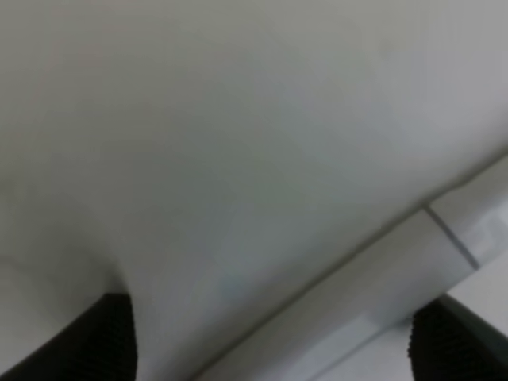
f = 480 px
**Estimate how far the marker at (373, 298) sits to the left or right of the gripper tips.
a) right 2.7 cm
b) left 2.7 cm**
a)

